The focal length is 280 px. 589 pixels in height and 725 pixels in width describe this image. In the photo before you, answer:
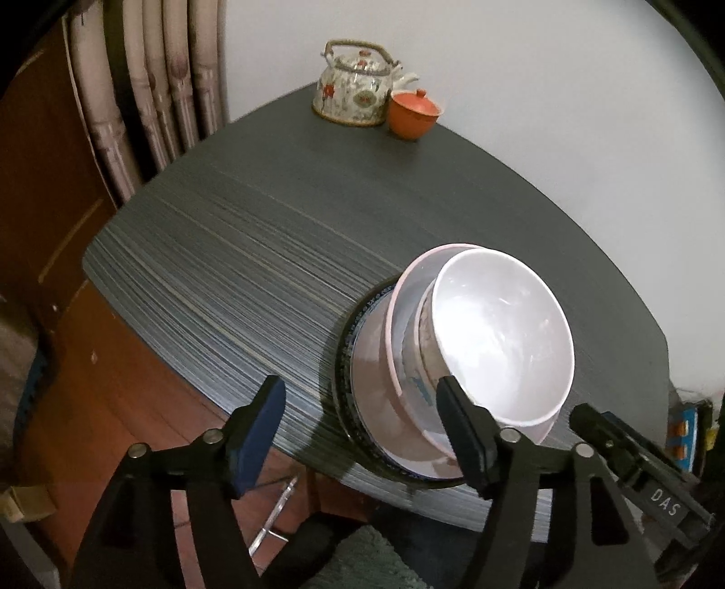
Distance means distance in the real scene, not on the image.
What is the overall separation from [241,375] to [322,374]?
7.0 cm

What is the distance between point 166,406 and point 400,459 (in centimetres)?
73.5

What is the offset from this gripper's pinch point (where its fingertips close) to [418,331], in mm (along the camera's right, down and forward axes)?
(31, -23, 15)

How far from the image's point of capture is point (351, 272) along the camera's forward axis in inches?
11.00

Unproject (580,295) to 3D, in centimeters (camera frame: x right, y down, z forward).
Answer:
(36.5, -2.5, 36.0)

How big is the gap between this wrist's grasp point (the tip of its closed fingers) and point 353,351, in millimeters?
71

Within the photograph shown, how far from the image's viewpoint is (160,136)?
0.488 metres

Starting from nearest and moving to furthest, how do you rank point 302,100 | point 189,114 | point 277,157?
1. point 277,157
2. point 302,100
3. point 189,114

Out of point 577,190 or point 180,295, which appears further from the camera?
point 577,190

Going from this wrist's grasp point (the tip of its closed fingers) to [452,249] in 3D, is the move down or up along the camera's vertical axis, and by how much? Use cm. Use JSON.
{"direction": "up", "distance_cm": 7.5}

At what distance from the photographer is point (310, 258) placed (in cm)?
27.6

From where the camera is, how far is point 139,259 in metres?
0.230

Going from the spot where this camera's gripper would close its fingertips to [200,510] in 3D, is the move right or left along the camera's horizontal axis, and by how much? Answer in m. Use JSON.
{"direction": "left", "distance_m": 0.037}

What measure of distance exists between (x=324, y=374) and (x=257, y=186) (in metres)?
0.230

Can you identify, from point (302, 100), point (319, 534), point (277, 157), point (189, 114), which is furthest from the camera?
point (189, 114)

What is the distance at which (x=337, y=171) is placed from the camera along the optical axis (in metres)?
0.331

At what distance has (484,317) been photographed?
0.548ft

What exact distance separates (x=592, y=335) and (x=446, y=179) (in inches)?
13.40

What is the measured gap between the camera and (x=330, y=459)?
0.679 feet

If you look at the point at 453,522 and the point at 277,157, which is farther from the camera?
the point at 277,157

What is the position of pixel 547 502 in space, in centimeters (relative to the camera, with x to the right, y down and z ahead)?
(21.9, 22.4, 21.5)

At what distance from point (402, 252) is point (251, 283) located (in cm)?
16.1

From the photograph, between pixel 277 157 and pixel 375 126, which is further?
pixel 375 126

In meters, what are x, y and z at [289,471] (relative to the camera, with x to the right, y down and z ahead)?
(-0.180, 0.415, 0.623)

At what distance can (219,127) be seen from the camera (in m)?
0.654

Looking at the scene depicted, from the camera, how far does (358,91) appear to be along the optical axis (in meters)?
0.322

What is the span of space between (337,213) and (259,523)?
2.477 ft
